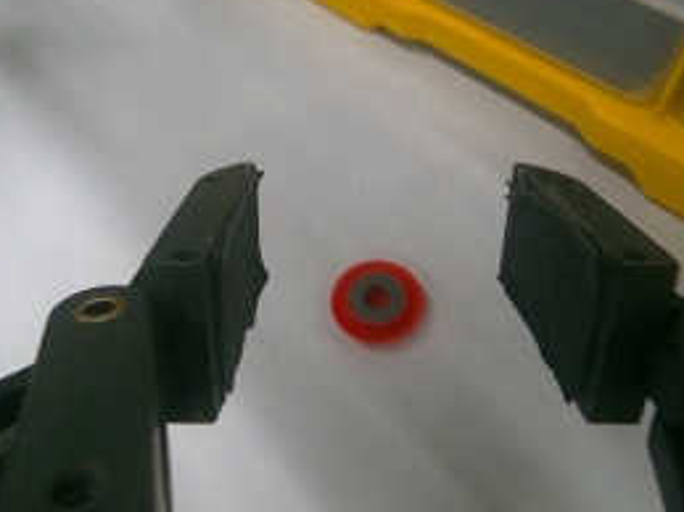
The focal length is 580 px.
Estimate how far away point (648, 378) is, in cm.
7.5
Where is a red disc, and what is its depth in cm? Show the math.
Pixel: (378, 304)
Edge pixels: (331, 302), (423, 302)
Apparent size = 423 - 331 = 92 px
Actual size ≈ 2.9 cm
Depth = focal length * actual size / apparent size = 580 * 2.9 / 92 = 18.3 cm
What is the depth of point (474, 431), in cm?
16.3
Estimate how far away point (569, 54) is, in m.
0.207
